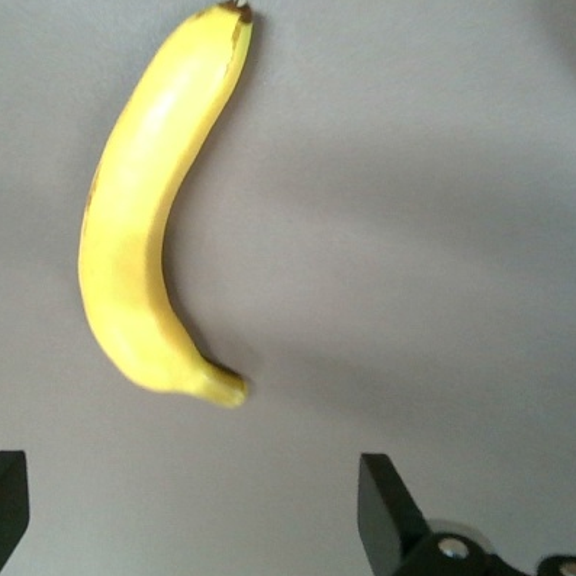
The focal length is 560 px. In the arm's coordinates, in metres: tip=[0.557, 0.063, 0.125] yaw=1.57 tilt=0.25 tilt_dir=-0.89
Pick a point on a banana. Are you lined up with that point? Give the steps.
Banana: at (148, 214)
Going straight down, the gripper lands at: (258, 327)
Error right in the image ≈ -0.043 m
Error up in the image ≈ 0.064 m
Image right, in the arm's axes = (cos(yaw), sin(yaw)) = (cos(1.57), sin(1.57)) = (0.001, 1.000)
Image up, in the arm's axes = (-sin(yaw), cos(yaw)) = (-1.000, 0.001)
Move = error right × image right + error up × image up = -0.043 × (0.001, 1.000) + 0.064 × (-1.000, 0.001) = (-0.064, -0.043) m
Target = tip + move = (0.557, 0.063) + (-0.064, -0.043) = (0.493, 0.020) m
Length of the move = √((-0.064)² + (-0.043)²) = 0.077 m
Lined up (within 0.02 m)? 0.077 ≥ 0.02, so no
